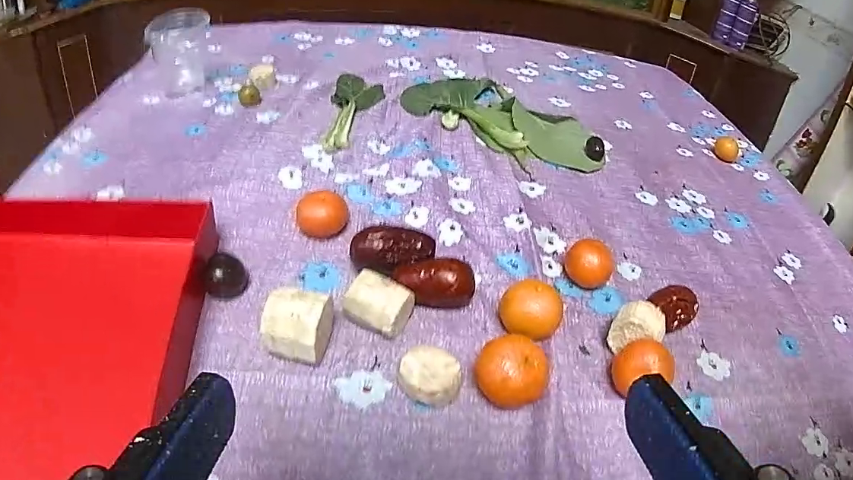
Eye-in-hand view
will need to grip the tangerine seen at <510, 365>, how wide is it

Roughly 3.5 cm.

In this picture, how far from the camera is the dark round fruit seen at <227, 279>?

Roughly 24.8 cm.

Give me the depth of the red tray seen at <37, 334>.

Roughly 20.0 cm.

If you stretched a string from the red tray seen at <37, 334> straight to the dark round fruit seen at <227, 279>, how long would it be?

Roughly 13.1 cm.

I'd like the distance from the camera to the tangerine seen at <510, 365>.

Roughly 21.0 cm.

